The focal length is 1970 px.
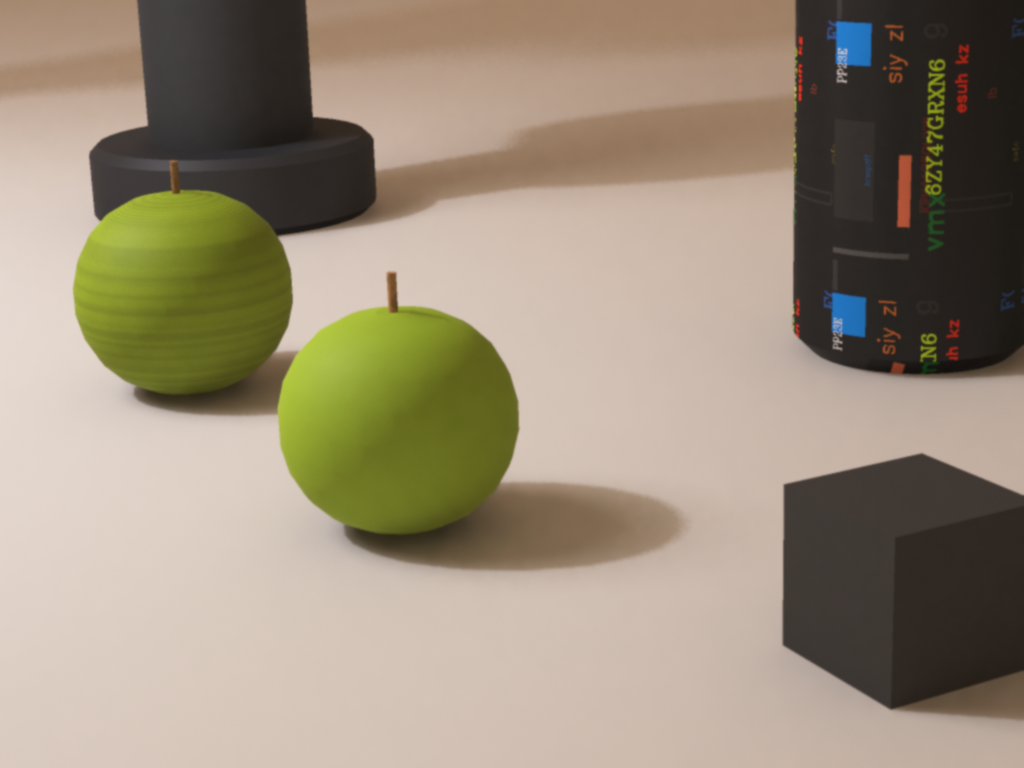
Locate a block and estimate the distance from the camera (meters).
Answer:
[904,578], 0.392 meters

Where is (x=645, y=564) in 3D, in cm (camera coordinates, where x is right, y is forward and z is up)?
(3.2, 47.8, -4.4)

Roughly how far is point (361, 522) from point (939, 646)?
153 mm

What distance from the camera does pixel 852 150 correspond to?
607 millimetres

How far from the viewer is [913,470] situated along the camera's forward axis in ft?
1.396

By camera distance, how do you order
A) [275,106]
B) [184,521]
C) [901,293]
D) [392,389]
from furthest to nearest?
[275,106], [901,293], [184,521], [392,389]

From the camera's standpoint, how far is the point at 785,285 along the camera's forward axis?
0.741 metres

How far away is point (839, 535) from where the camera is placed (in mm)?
405

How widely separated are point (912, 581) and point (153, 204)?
11.93 inches

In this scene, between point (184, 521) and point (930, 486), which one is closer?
point (930, 486)

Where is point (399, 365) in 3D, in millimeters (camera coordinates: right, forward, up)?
(-27, 475, 4)

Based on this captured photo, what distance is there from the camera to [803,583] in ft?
1.375

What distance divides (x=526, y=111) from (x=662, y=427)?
24.18 inches

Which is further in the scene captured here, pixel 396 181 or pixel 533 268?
pixel 396 181

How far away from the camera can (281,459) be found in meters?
0.563

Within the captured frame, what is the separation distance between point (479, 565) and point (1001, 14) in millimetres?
245

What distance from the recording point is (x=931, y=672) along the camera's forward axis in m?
0.402

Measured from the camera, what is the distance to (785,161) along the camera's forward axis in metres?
0.986
